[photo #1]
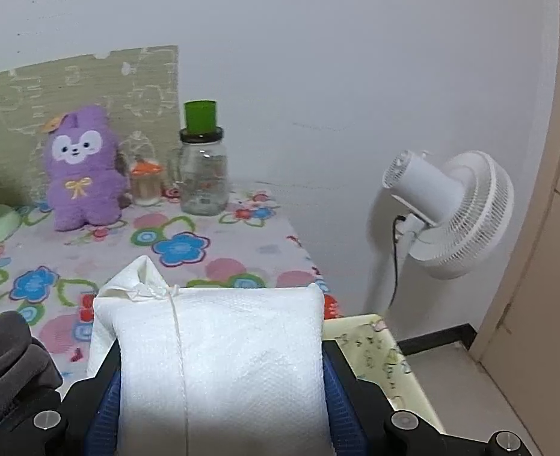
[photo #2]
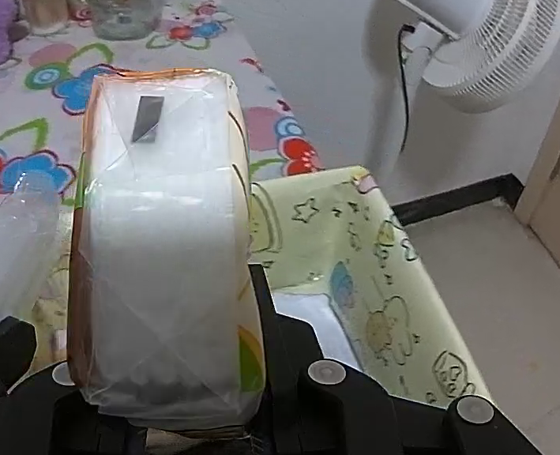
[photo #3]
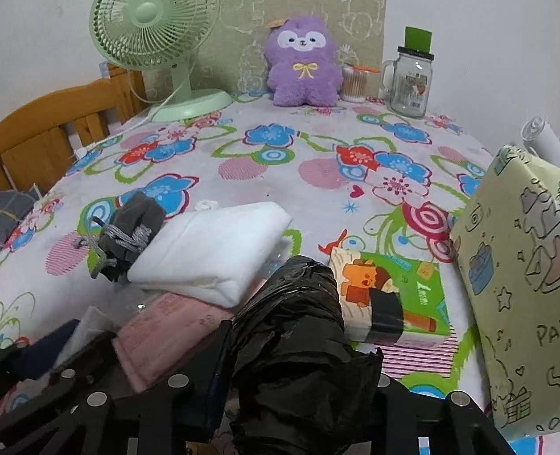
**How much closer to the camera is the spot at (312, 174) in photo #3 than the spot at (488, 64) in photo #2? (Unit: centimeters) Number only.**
31.4

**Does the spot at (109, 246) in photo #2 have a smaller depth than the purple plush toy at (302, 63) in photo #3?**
yes

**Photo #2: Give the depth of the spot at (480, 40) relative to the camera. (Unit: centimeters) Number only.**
60.9

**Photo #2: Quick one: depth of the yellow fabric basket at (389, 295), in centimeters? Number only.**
21.8

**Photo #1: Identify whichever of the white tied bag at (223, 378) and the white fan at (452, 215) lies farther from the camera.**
white fan

